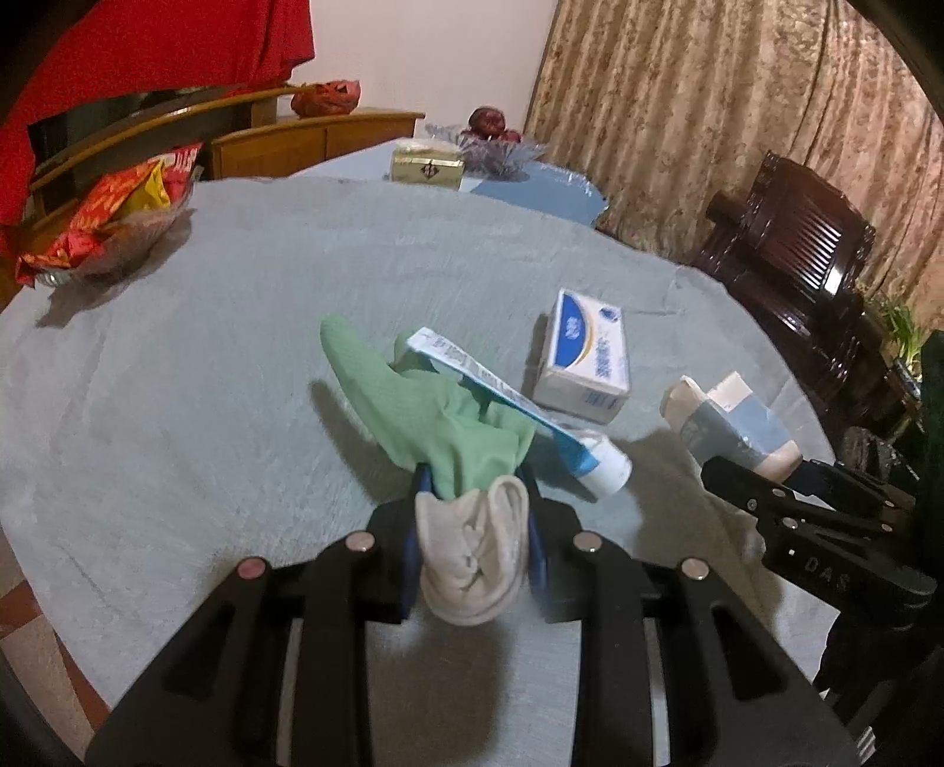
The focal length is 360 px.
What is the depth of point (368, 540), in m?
0.077
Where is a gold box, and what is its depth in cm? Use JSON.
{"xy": [427, 165], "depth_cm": 50.0}
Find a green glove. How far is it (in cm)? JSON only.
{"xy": [437, 419], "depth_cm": 12.8}
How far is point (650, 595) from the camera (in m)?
0.061
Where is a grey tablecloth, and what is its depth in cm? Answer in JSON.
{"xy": [177, 354], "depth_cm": 21.1}
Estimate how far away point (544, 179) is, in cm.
74.4
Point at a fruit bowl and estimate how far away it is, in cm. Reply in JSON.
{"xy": [496, 141], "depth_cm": 57.5}
